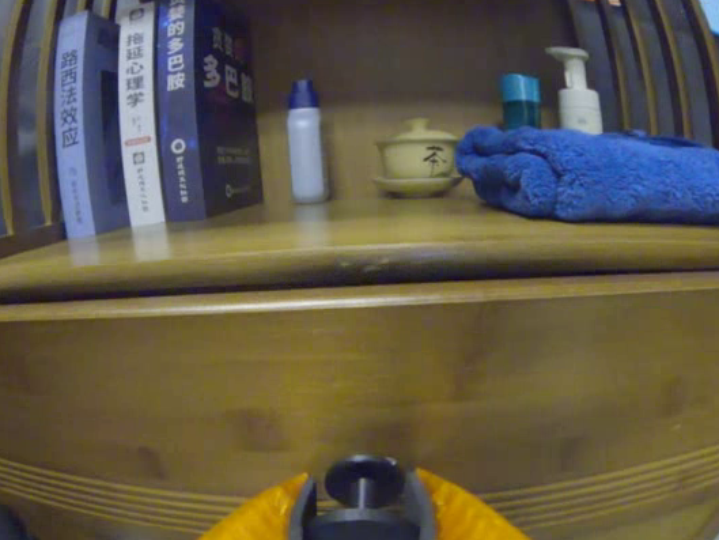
Out of the spot at (147, 435) and the small white bottle at (306, 142), closest to the camera is the spot at (147, 435).
Out of the countertop at (356, 246) and the pump bottle at (576, 91), closest to the camera is the countertop.
Out of the teal container at (519, 99) and the folded blue towel at (615, 176), closest to the camera is the folded blue towel.
